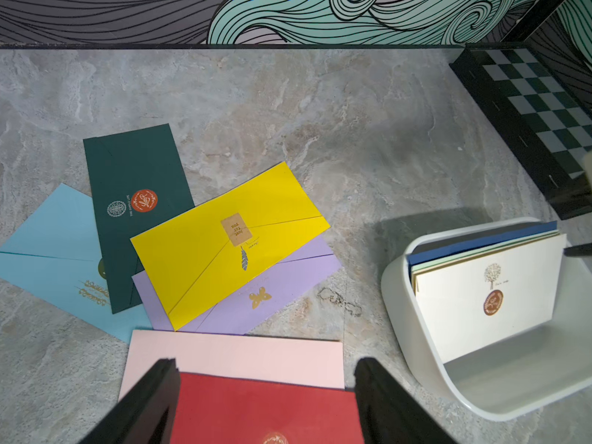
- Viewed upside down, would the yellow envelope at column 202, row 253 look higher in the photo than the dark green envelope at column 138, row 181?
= yes
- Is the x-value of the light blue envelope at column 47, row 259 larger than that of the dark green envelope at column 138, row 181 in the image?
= no
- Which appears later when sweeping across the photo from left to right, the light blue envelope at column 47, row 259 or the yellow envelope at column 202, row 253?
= the yellow envelope
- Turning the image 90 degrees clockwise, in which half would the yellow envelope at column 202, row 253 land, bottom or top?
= top
